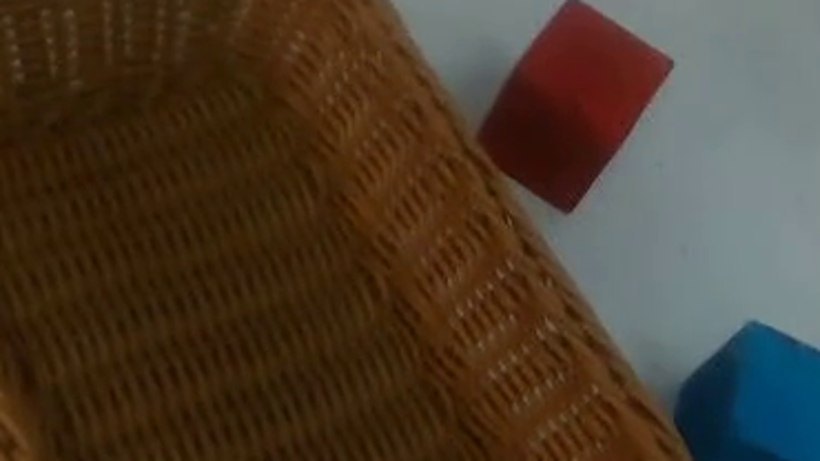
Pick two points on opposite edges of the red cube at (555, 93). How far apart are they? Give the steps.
Actual span ~ 4.7 cm
Edges: (514, 66), (623, 139)
Apparent span = sqrt((623 - 514)**2 + (139 - 66)**2) = 131 px
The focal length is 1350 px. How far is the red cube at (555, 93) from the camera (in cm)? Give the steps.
Distance from the camera = focal length * actual span / apparent span = 1350 * 4.7 / 131 = 48.4 cm
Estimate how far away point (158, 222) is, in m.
0.471
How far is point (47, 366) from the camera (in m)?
0.435
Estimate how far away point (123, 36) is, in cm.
47.4
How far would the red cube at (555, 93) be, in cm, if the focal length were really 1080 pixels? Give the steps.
Distance from the camera = focal length * actual span / apparent span = 1080 * 4.7 / 131 = 38.7 cm
